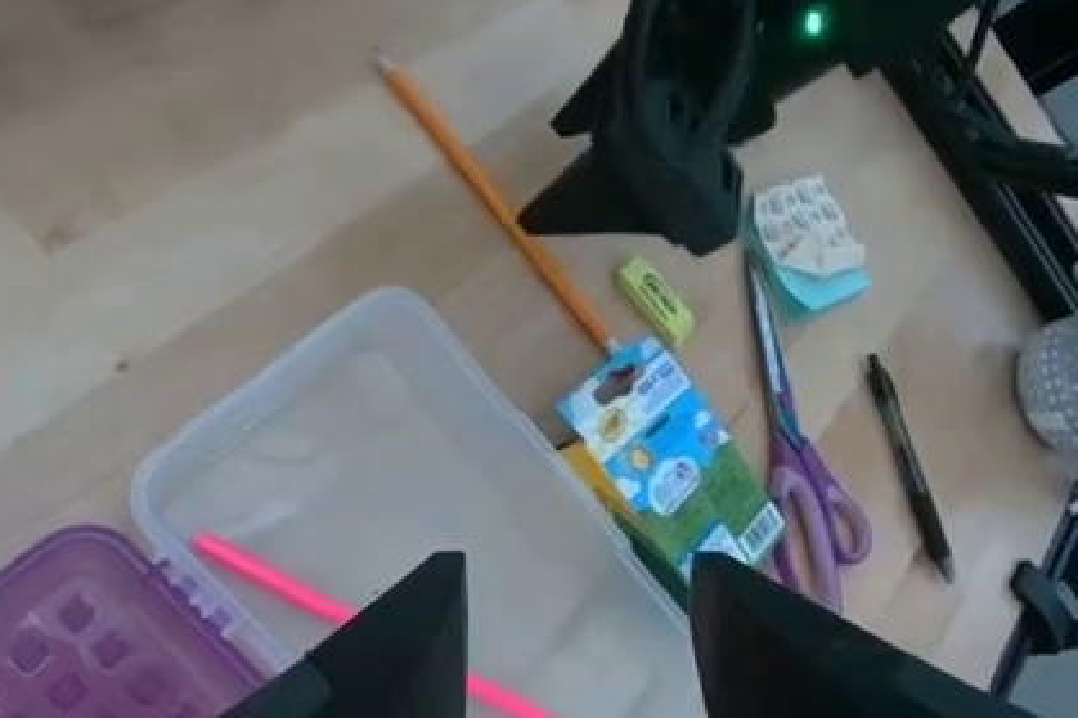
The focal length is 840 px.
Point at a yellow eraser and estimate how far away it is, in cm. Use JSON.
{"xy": [659, 302], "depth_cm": 41.7}
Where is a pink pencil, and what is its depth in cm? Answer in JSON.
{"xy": [225, 554], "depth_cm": 28.8}
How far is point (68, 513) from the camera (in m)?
0.28
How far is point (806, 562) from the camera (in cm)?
43.5
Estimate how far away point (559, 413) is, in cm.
35.3
